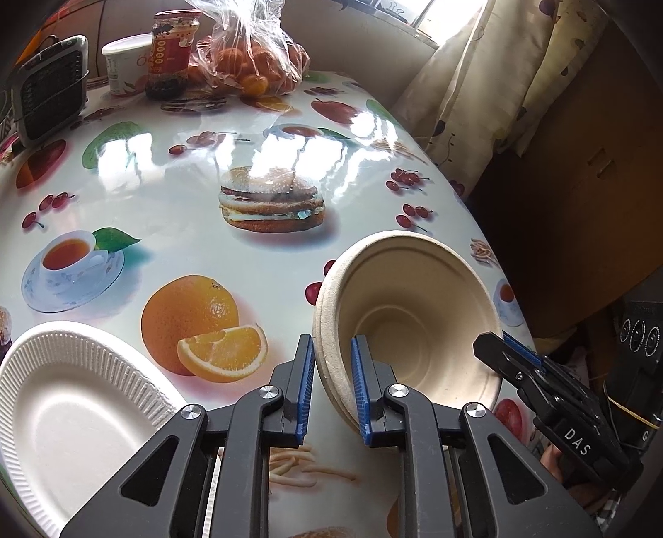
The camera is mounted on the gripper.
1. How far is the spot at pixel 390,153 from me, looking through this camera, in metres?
0.328 m
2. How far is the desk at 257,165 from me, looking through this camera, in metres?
0.223 m
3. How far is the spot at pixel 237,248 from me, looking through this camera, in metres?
0.175 m
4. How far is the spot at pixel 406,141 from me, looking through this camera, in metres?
0.367 m
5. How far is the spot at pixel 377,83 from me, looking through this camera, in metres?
0.549 m
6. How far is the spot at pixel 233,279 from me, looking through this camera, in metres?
0.163 m
